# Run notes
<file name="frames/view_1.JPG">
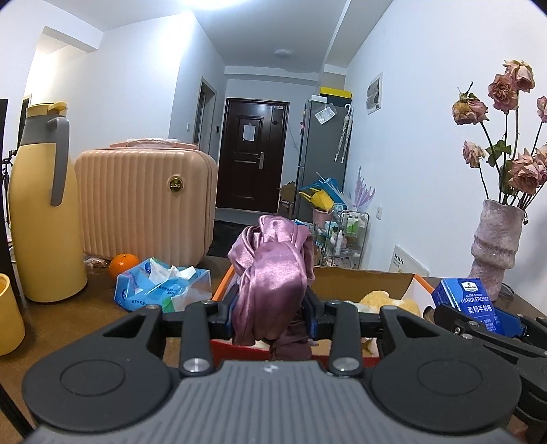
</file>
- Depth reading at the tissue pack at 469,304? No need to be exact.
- The depth is 15cm.
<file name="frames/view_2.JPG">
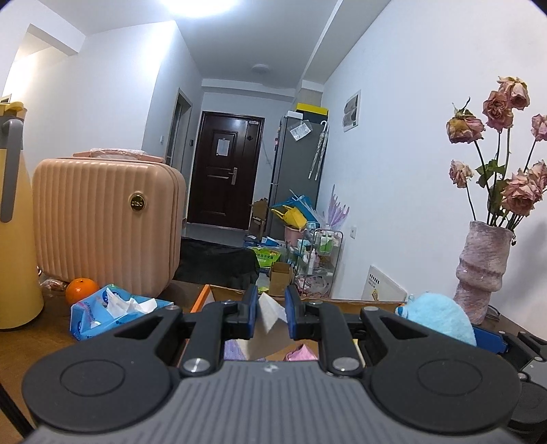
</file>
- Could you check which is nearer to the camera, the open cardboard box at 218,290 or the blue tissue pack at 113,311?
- The blue tissue pack is closest.
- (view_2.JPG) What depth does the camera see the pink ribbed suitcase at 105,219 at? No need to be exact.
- 34cm.
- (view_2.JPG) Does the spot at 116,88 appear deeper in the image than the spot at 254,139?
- no
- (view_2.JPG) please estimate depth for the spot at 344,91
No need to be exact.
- The depth is 227cm.
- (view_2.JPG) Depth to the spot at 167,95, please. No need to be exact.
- Looks like 252cm.
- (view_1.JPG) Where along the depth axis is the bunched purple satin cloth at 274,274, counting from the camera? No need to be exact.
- Roughly 10cm.
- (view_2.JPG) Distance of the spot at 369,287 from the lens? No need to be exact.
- I'd say 139cm.
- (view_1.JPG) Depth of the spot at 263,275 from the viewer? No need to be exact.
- Somewhere near 10cm.
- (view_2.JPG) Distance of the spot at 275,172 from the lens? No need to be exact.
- The depth is 286cm.
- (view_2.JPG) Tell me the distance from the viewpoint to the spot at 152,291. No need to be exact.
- Close to 37cm.
